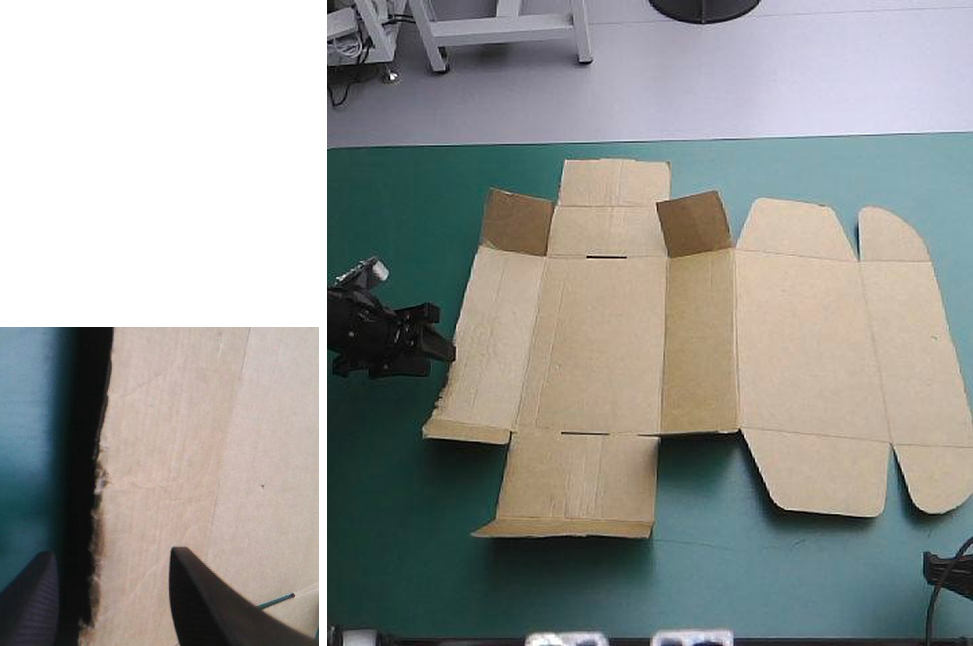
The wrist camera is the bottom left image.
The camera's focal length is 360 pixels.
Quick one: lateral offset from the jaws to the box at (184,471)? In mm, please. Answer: right by 36
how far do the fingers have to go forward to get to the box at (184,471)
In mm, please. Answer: 63
